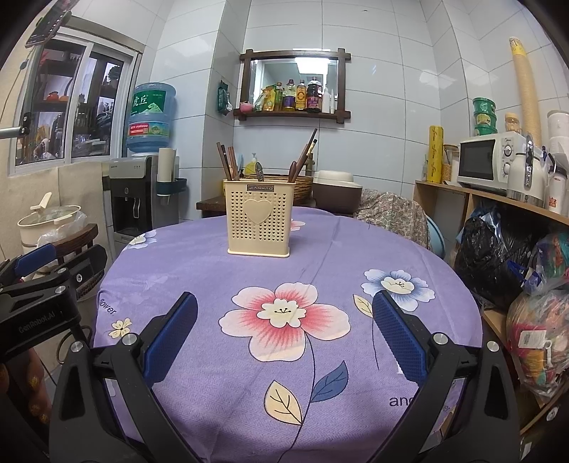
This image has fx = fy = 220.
Input: How far back from the lens is the point at [463, 199], in metres?
Output: 0.92 m
Input: How far back from the lens is the point at [355, 344], in metres?
Output: 0.22 m
Input: How far back from the lens is the point at [276, 81], in metres?
Output: 1.27 m
Input: How far back from the lens is the point at [354, 404], in metres?
Output: 0.14 m
Input: How far back from the lens is the point at [179, 139], in metres?
Output: 1.07 m
Input: How far back from the lens is the point at [468, 255], in metres?
Output: 0.60 m
Input: Please estimate how far the point at [405, 276] lies from the point at [354, 404]. Give it in metres.
Output: 0.30 m
